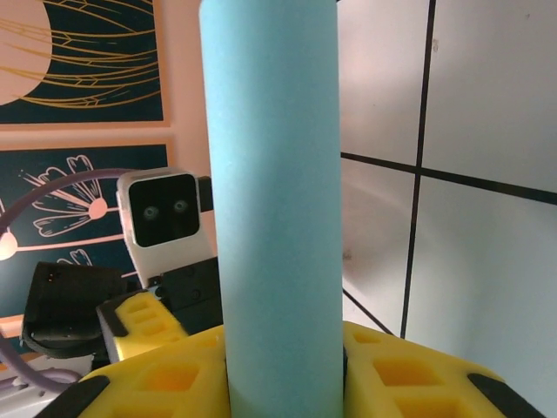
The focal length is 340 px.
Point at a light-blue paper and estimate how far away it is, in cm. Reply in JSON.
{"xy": [270, 50], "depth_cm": 5.5}
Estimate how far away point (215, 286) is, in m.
0.217
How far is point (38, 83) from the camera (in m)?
0.563
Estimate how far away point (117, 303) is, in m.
0.170
